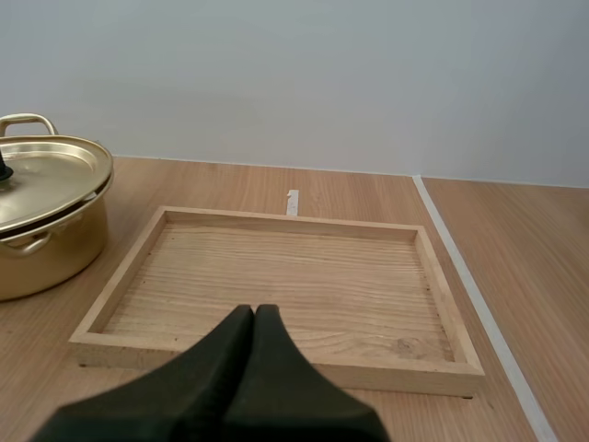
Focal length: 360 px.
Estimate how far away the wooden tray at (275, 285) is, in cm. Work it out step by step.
Actual size ≈ 26.0 cm
Opposite edges: (107, 284), (458, 313)
Apparent size = sqrt((458 - 107)^2 + (313 - 284)^2) = 352 px
Depth = focal length * actual size / apparent size = 360 * 26.0 / 352 = 26.6 cm
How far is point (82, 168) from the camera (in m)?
0.312
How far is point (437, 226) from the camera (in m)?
0.388
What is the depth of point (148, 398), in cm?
5.6
